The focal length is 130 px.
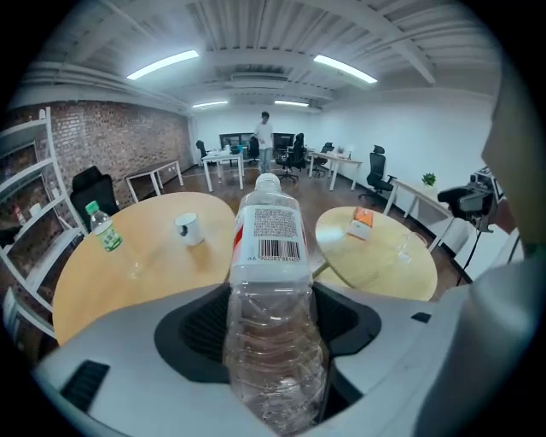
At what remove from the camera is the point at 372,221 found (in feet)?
1.474

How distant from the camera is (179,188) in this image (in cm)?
288.6

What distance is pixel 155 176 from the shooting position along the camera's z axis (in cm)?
279.6

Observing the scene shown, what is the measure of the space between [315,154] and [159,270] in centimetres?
376.1

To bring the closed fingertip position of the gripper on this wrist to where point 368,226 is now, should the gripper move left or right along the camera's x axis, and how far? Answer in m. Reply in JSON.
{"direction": "right", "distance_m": 0.362}

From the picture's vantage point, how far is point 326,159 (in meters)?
3.811

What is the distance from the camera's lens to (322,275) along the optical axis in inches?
32.44

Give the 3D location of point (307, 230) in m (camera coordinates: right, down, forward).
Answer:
(0.455, 0.171, 1.628)

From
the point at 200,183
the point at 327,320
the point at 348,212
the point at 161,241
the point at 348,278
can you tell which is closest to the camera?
the point at 327,320

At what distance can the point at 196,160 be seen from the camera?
5.084m

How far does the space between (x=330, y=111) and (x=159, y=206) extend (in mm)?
5555

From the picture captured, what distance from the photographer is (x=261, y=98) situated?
396.6cm

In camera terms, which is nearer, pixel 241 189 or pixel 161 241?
pixel 161 241

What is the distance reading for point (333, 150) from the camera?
12.305 feet

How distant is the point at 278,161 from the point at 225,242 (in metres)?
3.054

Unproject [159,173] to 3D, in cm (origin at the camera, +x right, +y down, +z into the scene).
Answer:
(-322.4, -125.6, 286.6)

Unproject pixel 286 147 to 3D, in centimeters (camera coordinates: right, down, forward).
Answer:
(62.9, -319.9, 539.8)

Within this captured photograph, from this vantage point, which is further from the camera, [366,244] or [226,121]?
[226,121]

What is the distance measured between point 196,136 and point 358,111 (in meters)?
5.981

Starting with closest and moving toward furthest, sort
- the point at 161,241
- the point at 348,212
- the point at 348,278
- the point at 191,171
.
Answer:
the point at 348,278 → the point at 161,241 → the point at 348,212 → the point at 191,171

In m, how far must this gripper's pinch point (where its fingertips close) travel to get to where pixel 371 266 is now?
0.423

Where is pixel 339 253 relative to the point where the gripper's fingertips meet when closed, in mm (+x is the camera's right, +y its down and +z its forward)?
(228, 73, 301)

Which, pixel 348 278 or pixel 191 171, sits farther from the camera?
pixel 191 171

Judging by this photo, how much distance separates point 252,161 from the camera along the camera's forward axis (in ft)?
18.139

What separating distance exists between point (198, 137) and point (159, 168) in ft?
12.034

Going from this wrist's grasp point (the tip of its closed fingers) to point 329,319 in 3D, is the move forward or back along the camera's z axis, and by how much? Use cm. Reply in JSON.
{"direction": "back", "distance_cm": 3.2}

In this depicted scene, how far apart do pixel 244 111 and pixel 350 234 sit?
598.7cm
